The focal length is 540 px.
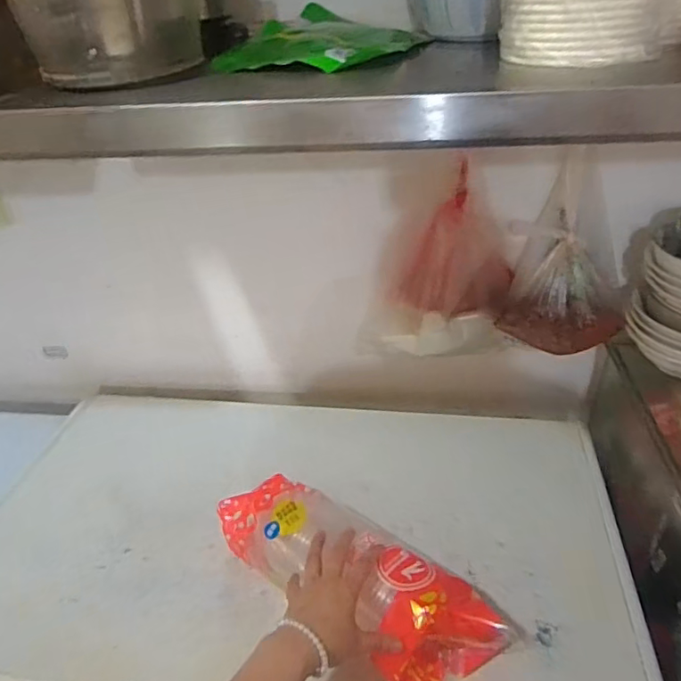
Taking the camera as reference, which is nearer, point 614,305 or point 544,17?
point 544,17

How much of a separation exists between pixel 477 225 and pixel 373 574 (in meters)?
0.51

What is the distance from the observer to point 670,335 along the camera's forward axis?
28.41 inches

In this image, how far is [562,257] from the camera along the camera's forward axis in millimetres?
769

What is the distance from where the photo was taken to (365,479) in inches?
32.09

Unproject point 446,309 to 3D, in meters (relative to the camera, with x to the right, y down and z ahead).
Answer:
(0.158, -0.046, 0.806)

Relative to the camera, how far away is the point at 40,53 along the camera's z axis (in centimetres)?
46.3

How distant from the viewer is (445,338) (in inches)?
32.45

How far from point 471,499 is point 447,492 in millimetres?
36

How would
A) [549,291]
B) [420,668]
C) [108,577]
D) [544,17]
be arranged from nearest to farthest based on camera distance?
[544,17]
[420,668]
[108,577]
[549,291]

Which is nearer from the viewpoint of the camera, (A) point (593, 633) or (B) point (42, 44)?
(B) point (42, 44)

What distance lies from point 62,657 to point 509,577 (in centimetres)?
54.5

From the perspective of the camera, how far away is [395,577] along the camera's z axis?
544 millimetres

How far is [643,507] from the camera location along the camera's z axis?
0.76 m

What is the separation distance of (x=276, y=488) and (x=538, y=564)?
344mm

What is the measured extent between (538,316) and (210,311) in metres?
0.57

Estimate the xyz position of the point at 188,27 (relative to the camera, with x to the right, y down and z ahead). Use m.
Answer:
(-0.140, -0.288, 0.512)

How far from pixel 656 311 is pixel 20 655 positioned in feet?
3.04

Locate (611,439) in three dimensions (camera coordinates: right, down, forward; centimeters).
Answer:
(43.3, 15.9, 84.9)

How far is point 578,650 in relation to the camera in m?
0.58

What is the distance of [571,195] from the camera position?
0.75 metres

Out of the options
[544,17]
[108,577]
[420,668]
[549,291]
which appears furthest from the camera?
[549,291]

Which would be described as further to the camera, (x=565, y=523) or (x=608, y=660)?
(x=565, y=523)
